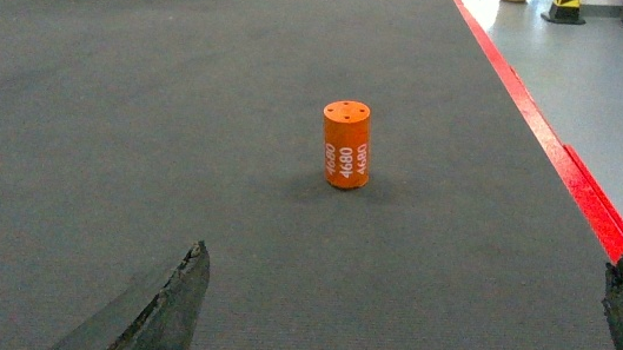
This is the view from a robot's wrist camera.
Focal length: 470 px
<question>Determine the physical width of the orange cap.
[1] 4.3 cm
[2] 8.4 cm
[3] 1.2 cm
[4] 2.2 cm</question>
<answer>1</answer>
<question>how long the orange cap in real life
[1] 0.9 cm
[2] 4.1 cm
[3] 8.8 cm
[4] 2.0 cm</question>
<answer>3</answer>
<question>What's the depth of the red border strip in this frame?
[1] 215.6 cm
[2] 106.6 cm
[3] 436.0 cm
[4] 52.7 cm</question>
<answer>4</answer>
